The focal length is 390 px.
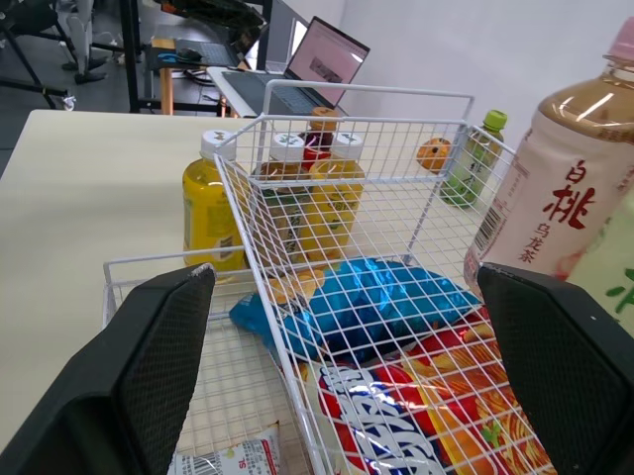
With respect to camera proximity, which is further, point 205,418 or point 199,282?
point 205,418

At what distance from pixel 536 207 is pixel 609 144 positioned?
0.04 m

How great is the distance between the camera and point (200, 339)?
90mm

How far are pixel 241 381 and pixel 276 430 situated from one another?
64 millimetres

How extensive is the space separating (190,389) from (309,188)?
27.3cm

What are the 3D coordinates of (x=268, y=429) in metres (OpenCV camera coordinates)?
(-0.034, 0.128, 0.258)

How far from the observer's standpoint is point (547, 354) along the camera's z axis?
2.91 inches

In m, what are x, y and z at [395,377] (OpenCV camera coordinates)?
(0.048, 0.089, 0.247)

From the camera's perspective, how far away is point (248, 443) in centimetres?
24.1

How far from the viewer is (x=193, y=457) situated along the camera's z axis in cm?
22.9

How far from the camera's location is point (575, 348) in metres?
0.07

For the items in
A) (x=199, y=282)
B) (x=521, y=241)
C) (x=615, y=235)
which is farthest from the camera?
(x=521, y=241)

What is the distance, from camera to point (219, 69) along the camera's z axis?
4.219 feet

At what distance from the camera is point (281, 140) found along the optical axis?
341 millimetres

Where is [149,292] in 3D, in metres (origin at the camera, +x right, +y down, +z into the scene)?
(-0.033, 0.010, 0.074)

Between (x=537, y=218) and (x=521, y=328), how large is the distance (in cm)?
13.2

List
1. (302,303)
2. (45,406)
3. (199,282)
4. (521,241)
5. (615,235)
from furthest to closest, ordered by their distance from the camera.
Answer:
(302,303) → (521,241) → (615,235) → (199,282) → (45,406)

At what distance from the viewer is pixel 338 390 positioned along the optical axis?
24.1 centimetres

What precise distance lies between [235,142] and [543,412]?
245mm

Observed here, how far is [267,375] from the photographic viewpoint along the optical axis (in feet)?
1.05

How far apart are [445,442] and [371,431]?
0.136 ft

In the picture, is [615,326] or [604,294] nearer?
[615,326]

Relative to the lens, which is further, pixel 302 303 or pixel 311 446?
pixel 302 303
